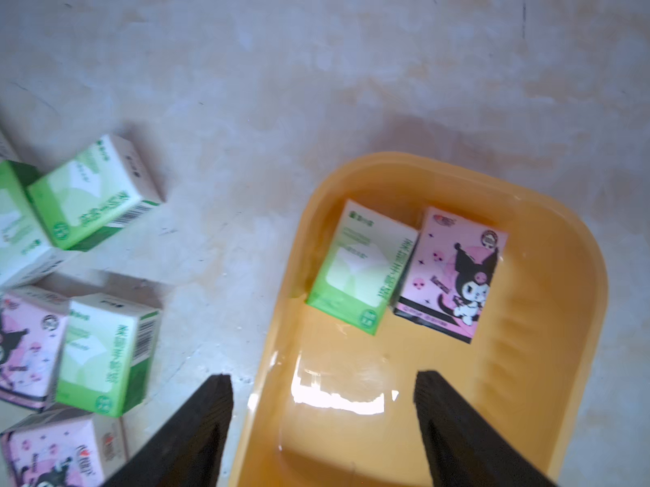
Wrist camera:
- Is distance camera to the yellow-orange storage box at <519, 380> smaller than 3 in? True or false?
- False
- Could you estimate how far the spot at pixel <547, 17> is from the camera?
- Looks like 21.0 cm.
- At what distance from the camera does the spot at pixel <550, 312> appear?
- It's roughly 17.4 cm from the lens.
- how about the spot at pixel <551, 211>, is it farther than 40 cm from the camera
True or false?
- False
